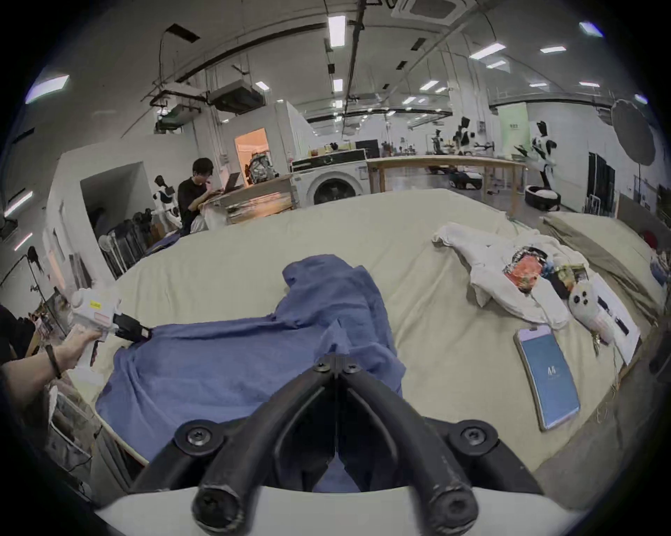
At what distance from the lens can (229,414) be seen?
0.591 ft

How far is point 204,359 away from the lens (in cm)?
26.8

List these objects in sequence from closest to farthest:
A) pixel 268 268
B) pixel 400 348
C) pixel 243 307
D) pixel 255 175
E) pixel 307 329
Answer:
pixel 400 348
pixel 307 329
pixel 243 307
pixel 268 268
pixel 255 175

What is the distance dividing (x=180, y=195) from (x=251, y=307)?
1.98 meters

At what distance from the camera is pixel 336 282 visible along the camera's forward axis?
327mm

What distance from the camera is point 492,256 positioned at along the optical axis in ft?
1.05

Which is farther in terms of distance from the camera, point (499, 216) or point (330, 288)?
point (499, 216)

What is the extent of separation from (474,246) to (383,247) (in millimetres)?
217

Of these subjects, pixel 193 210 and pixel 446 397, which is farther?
pixel 193 210

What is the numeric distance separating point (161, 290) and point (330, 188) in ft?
4.52

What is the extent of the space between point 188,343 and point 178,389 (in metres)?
0.11

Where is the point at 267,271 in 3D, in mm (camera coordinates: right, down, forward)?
(-173, 9, 485)

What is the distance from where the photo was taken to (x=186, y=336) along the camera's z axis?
0.32m

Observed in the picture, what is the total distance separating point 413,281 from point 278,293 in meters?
0.27

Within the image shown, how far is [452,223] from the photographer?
0.46m

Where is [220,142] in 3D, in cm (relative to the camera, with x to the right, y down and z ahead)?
(-372.8, -408.7, 491.2)

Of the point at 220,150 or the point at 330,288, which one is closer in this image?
the point at 330,288

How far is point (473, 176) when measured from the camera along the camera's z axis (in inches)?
124.87

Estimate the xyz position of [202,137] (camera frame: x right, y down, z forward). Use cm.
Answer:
(-414.1, -408.2, 438.4)

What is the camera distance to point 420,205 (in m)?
0.74

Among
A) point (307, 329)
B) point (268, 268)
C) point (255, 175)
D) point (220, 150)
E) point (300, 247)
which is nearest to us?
point (307, 329)

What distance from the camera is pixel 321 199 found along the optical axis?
159.0 cm

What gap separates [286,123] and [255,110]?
3.880ft
